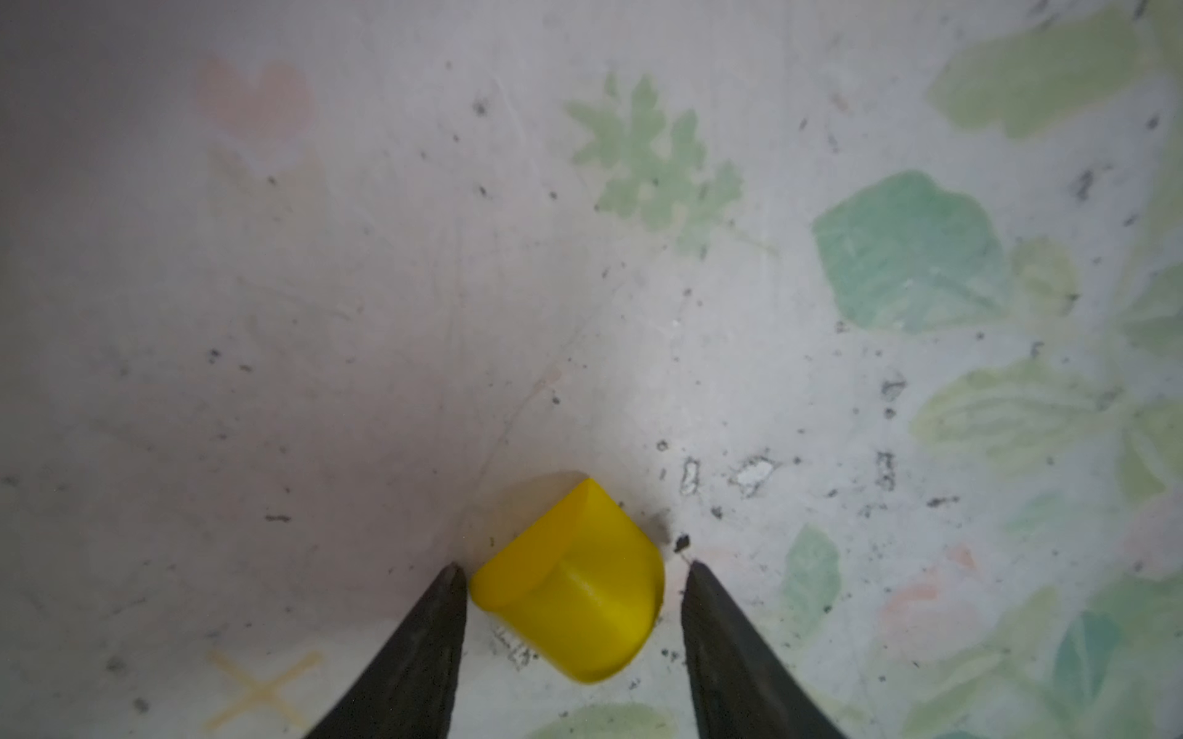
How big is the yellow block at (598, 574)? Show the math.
Real span ~ 3.2 cm
Endpoints: (526, 641), (643, 534)
Apparent span = sqrt((643 - 526)**2 + (641 - 534)**2) = 159 px
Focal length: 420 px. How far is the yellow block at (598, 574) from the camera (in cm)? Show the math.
Distance from the camera = focal length * real span / apparent span = 420 * 3.2 / 159 = 8.5 cm
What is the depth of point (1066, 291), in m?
0.10
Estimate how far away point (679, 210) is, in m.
0.08
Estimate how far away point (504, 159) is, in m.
0.07
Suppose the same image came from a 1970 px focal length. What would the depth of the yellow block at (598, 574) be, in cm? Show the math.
Distance from the camera = focal length * real span / apparent span = 1970 * 3.2 / 159 = 39.6 cm
